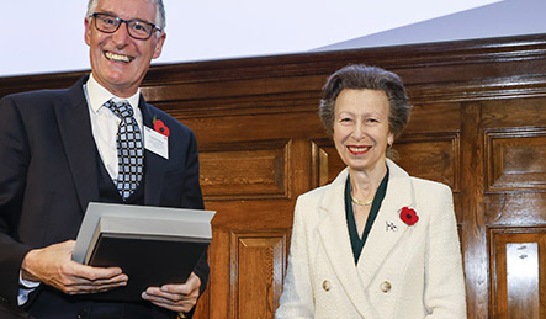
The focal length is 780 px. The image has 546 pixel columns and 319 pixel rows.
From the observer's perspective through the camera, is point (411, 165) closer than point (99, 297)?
No

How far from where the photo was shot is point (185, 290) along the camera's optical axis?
5.27 feet

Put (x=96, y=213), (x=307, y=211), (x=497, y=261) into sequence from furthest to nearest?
(x=497, y=261), (x=307, y=211), (x=96, y=213)

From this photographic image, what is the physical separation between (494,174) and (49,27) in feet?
8.17

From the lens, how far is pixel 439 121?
12.7 ft

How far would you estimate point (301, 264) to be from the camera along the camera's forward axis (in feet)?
6.52

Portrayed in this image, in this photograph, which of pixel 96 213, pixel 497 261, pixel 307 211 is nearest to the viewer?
pixel 96 213

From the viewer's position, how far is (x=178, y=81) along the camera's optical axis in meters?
4.23

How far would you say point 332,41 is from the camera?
12.8 feet

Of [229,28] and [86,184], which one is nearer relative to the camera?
[86,184]

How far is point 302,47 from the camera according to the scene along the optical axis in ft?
12.8

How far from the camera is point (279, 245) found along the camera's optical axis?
13.1 feet

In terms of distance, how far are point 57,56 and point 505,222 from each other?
8.23 ft

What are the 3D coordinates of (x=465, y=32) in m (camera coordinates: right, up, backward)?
(0.94, 0.62, -3.83)

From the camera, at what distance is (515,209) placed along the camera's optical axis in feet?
12.1

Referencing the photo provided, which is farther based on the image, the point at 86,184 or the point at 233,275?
the point at 233,275

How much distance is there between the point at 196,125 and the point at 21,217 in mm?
2660

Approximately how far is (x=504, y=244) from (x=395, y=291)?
203 centimetres

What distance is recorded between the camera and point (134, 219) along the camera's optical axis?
4.55 feet

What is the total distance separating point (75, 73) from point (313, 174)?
1.39 metres

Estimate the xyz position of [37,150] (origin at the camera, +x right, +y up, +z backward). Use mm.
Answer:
(-489, 18, -1636)

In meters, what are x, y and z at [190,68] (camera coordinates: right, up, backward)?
(-0.44, 0.48, -4.17)

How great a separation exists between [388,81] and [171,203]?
2.20 ft
